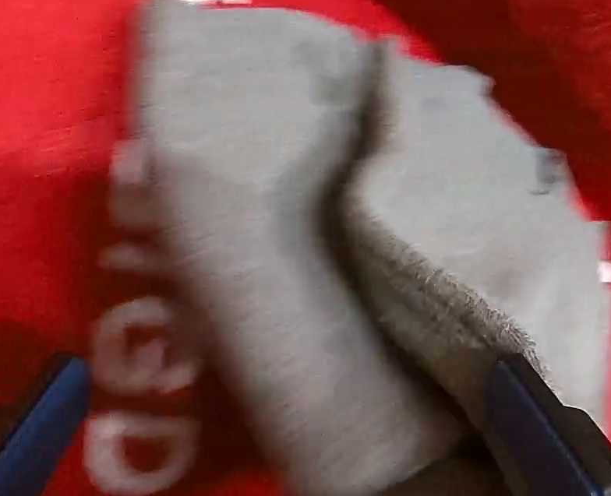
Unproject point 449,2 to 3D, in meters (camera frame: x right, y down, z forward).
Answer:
(0.076, -0.125, 0.217)

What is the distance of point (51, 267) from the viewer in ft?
0.434

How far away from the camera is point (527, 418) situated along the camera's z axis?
8.6 centimetres

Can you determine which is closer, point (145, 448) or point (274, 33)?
point (145, 448)

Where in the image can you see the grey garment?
[315, 248]

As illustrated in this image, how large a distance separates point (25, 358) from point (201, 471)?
7.3 cm

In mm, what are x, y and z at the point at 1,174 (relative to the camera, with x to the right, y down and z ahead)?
(-93, -21, 124)

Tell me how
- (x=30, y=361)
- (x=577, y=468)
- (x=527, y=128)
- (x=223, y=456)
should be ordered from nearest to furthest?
(x=577, y=468)
(x=30, y=361)
(x=223, y=456)
(x=527, y=128)

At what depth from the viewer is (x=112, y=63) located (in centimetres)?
14.7

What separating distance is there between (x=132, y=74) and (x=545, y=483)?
16.7 centimetres

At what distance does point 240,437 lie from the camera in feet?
0.545

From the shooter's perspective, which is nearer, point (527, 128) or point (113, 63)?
point (113, 63)

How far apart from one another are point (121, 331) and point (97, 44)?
0.321ft

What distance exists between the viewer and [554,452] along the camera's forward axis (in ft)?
0.246

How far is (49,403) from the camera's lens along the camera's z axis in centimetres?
8.8

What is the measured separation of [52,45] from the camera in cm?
13.6

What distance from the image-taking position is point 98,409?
13.6cm

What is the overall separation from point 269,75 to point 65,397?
0.428 feet
